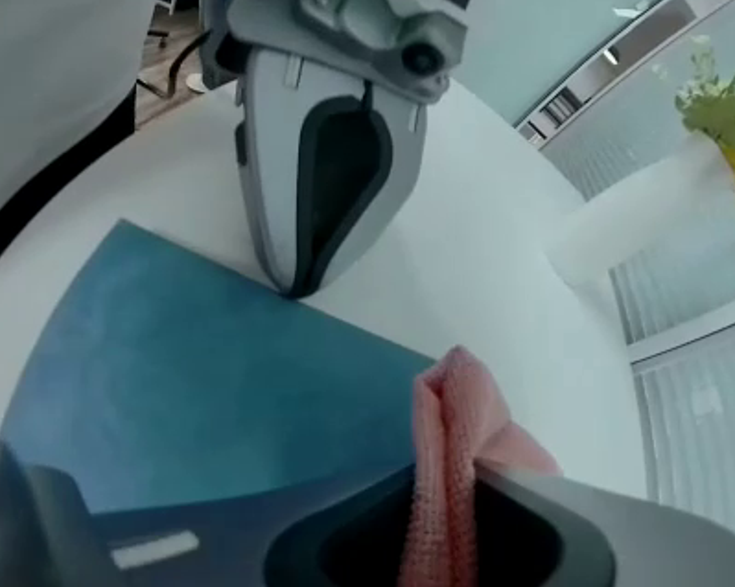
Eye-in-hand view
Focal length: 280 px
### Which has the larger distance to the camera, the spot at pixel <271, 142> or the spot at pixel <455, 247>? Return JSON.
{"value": "spot at pixel <455, 247>"}

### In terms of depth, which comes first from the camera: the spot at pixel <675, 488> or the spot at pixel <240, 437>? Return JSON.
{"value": "spot at pixel <240, 437>"}

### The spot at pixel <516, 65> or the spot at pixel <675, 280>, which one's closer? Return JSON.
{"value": "spot at pixel <675, 280>"}

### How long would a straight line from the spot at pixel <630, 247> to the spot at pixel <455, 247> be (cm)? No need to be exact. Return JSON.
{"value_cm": 22}

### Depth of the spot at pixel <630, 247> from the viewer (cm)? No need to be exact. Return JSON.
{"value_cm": 23}

